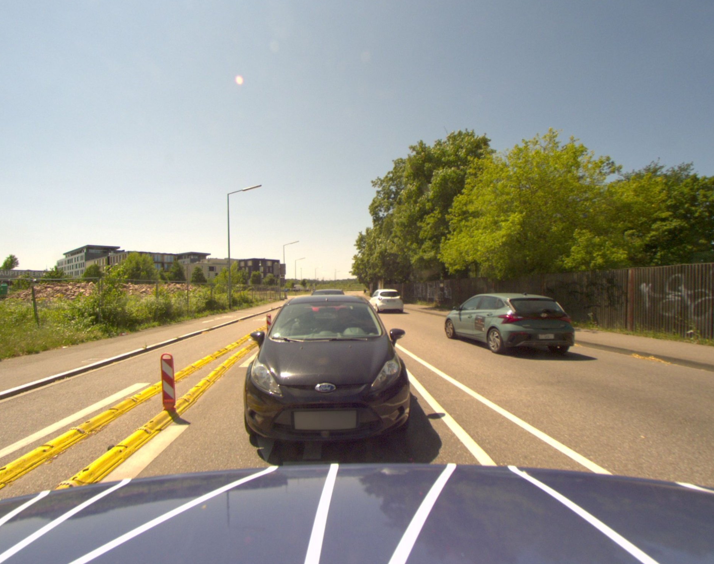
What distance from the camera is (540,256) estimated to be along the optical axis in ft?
46.6

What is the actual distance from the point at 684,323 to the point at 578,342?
219 inches

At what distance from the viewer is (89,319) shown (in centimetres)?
1109

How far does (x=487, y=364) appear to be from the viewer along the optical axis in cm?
775

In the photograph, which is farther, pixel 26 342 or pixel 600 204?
pixel 600 204

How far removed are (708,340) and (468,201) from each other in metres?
12.3

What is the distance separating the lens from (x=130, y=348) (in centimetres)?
936

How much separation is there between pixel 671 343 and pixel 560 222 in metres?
8.09

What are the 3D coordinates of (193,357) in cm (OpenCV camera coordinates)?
(-425, 194, 861)

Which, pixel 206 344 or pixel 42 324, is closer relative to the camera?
pixel 206 344

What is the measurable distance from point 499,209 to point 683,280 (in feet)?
22.4

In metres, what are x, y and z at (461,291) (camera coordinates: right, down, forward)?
(6.70, 0.67, 23.08)

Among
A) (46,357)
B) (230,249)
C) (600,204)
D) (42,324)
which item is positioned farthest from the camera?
(230,249)

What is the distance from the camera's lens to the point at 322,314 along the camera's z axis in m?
4.48

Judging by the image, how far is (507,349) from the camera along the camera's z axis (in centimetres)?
794

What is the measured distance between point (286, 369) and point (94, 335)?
10402 millimetres

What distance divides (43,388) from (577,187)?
18.8m

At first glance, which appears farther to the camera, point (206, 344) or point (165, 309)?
point (165, 309)

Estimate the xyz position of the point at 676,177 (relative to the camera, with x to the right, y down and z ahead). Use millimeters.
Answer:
(44482, -14571, 52132)

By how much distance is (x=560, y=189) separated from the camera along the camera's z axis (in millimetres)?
16141

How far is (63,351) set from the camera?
8.82 m

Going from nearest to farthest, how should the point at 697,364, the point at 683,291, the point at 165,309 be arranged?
the point at 697,364, the point at 683,291, the point at 165,309

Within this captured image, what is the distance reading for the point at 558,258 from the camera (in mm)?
15884
